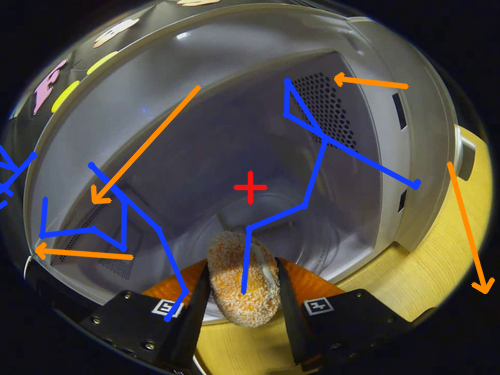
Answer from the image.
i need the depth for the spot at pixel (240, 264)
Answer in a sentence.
The camera depth at the spot at pixel (240, 264) is 4.2 inches.

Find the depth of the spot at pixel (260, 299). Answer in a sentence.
Looking through the camera, the spot at pixel (260, 299) is about 3.4 inches away.

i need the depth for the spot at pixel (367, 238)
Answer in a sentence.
The spot at pixel (367, 238) is at a depth of 4.8 inches.

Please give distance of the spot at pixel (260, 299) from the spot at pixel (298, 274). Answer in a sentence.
The segment joining the spot at pixel (260, 299) and the spot at pixel (298, 274) has a length of 1.3 inches.

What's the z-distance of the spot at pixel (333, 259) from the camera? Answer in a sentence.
The spot at pixel (333, 259) lies at roughly 5.4 inches from the camera.

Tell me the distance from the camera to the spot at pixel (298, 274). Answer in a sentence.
The spot at pixel (298, 274) is at a depth of 4.0 inches.

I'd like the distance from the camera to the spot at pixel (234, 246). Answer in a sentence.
From the lens, the spot at pixel (234, 246) is about 4.6 inches away.

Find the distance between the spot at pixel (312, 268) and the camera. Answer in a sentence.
The distance from the camera to the spot at pixel (312, 268) is 5.7 inches.

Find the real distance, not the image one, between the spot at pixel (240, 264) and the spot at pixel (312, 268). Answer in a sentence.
Measured in 3D, the distance from the spot at pixel (240, 264) to the spot at pixel (312, 268) is 3.4 inches.

